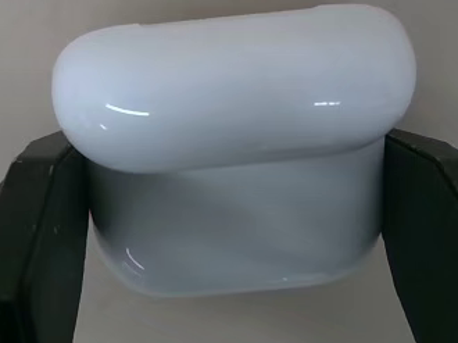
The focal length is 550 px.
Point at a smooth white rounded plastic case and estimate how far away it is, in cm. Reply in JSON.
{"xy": [231, 134], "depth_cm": 7.6}
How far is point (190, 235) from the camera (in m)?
0.091
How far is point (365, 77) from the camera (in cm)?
7.4
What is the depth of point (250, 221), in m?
0.090
